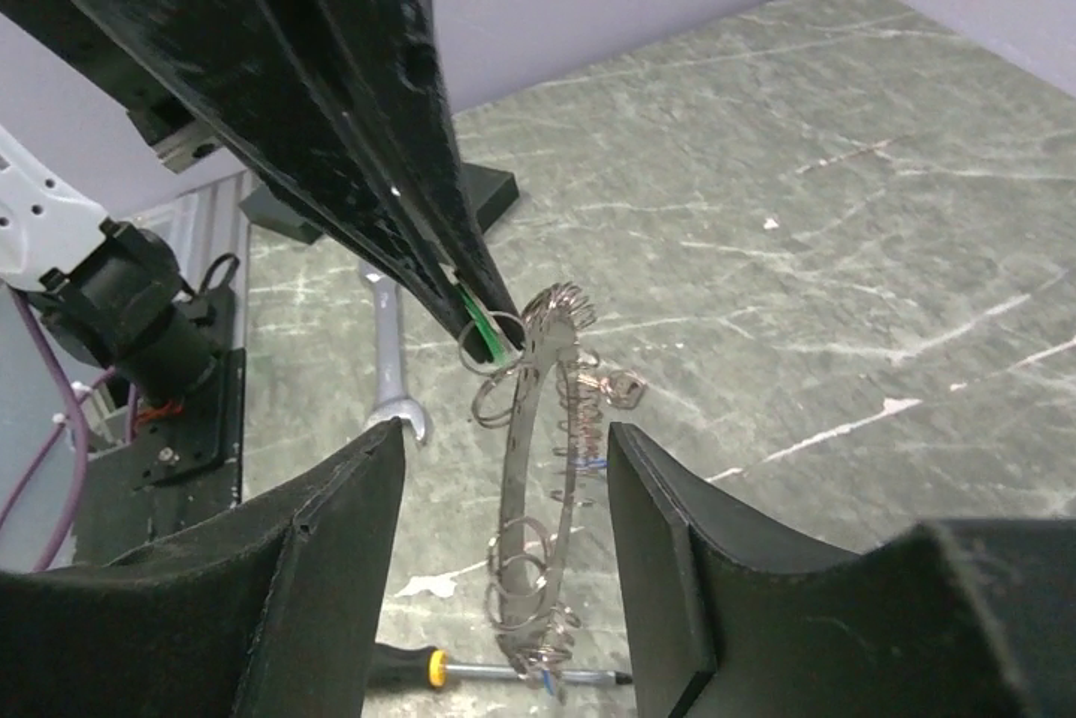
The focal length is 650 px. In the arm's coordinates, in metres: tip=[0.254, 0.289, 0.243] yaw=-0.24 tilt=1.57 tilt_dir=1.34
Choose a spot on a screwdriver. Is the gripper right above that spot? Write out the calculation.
Screwdriver: pixel (402, 666)
Where the gripper would land: (618, 688)
Error right in the image ≈ -0.110 m
Error up in the image ≈ 0.010 m
Image right, in the arm's axes = (cos(yaw), sin(yaw)) = (cos(-0.24), sin(-0.24)) = (0.971, -0.238)
Image up, in the arm's axes = (-sin(yaw), cos(yaw)) = (0.238, 0.971)
Move = error right × image right + error up × image up = -0.110 × (0.971, -0.238) + 0.010 × (0.238, 0.971) = (-0.104, 0.036) m
Goal = tip + move = (0.254, 0.289) + (-0.104, 0.036) = (0.150, 0.325) m
Distance to move = √((-0.104)² + 0.036²) = 0.110 m
Lined up (within 0.02 m)? 0.110 ≥ 0.02, so no
